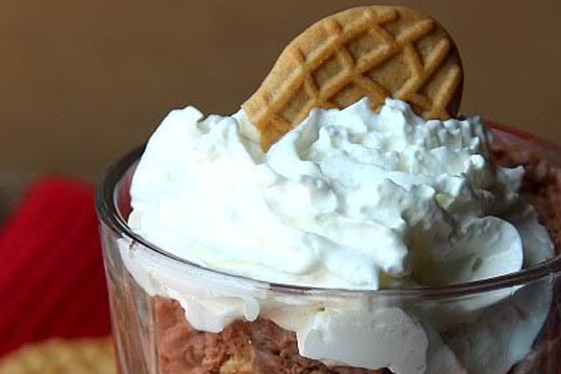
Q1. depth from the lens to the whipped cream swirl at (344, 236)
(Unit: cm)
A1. about 35.5 cm

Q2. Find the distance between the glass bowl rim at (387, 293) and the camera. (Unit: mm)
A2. about 349 mm

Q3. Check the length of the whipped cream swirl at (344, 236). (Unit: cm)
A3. about 7.1 cm

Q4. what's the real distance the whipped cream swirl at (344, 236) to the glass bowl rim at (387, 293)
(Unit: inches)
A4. about 0.5 in

